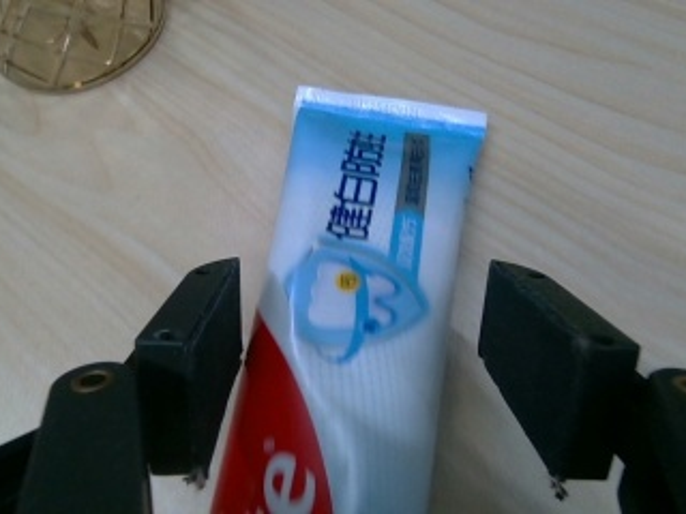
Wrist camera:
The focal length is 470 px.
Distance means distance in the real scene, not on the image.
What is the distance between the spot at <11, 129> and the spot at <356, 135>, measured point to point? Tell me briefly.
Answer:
Roughly 126 millimetres.
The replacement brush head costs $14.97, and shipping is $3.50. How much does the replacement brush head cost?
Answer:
The replacement brush head costs $14.97.
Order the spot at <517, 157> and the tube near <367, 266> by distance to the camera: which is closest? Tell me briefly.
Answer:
The tube near <367, 266>, it seems.
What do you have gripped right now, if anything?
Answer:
Nothing yet
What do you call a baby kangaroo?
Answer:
A joey
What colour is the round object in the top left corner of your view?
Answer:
Gold
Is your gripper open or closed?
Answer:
My gripper is open.
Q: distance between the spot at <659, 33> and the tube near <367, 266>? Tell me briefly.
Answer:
Close to 133 millimetres.
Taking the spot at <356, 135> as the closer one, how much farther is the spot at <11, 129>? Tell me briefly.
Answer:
I'd say 23 millimetres.
